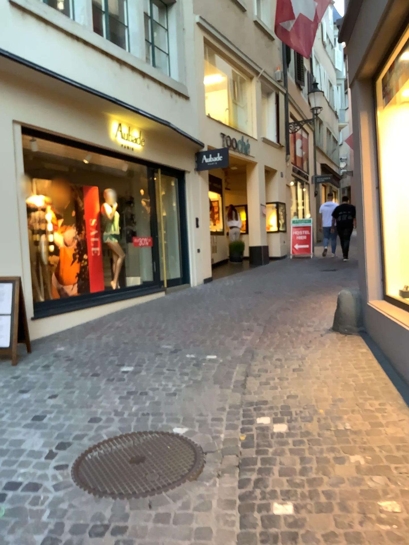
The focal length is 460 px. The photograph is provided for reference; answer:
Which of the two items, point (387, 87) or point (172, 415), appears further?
point (387, 87)

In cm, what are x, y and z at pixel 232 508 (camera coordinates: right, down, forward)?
(13, 112, 212)

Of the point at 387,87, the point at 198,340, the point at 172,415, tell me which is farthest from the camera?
the point at 198,340

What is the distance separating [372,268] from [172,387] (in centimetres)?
245

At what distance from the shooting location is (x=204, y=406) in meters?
3.27

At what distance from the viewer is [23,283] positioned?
4.57 metres

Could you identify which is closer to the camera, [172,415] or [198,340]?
[172,415]

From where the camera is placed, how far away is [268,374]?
12.6ft

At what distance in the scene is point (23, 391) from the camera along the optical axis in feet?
11.8

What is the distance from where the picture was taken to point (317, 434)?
8.98ft

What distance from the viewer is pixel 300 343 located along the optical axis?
4707 millimetres

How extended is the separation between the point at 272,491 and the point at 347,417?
3.05 feet

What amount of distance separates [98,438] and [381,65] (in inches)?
146

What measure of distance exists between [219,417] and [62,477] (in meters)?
1.09

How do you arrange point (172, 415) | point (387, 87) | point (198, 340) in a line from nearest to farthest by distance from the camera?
point (172, 415), point (387, 87), point (198, 340)

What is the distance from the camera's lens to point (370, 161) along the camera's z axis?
4680 mm

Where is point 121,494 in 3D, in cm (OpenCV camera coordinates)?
(-40, 112, 225)

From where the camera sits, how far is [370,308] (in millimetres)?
4402

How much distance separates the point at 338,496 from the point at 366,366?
188 cm

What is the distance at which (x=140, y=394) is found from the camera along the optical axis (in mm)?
3516

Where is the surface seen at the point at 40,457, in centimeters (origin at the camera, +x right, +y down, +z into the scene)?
(-93, 109, 262)

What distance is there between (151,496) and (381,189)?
3.61 metres
